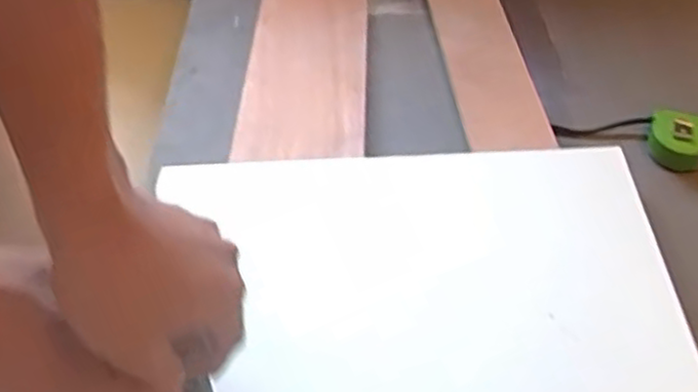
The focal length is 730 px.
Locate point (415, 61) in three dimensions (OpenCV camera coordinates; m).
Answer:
(0.090, -0.185, 0.988)

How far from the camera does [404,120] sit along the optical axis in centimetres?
91.9

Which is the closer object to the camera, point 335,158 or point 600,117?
point 335,158

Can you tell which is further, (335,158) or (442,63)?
(442,63)

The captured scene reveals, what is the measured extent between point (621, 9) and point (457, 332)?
784 millimetres

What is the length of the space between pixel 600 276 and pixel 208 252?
0.424 meters

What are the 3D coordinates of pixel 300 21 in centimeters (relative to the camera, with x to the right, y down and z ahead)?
(-6.6, -24.3, 101.8)

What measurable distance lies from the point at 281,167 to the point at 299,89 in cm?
12.5

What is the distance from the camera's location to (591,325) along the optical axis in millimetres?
645

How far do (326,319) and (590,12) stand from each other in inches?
31.88

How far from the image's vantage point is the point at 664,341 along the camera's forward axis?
0.619 meters

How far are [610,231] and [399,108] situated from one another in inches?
12.85

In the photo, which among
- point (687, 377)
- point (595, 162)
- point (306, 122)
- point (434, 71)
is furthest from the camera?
point (434, 71)

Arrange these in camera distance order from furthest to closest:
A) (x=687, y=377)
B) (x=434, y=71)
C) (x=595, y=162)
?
(x=434, y=71)
(x=595, y=162)
(x=687, y=377)

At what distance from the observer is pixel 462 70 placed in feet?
3.134

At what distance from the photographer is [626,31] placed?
1.206 m

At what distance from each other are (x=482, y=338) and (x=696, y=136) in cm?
38.3

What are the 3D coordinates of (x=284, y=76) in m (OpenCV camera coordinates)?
(-0.079, -0.151, 0.935)

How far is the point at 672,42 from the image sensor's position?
1.139 m

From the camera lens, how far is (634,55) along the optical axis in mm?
1192

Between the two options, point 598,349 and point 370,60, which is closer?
point 598,349

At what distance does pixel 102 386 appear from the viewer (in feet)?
1.416

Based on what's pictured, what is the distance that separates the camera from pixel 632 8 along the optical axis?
119.6 cm
